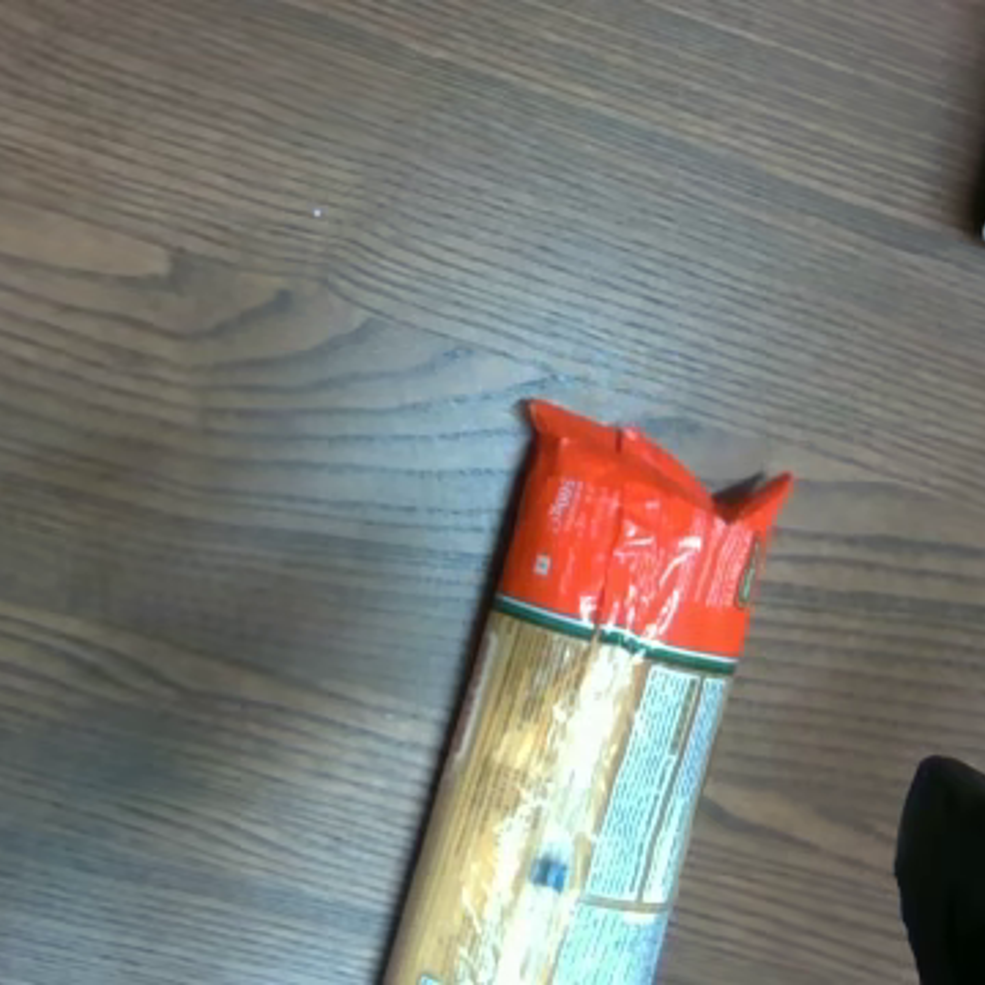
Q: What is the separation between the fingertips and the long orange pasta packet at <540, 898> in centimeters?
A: 20.4 cm
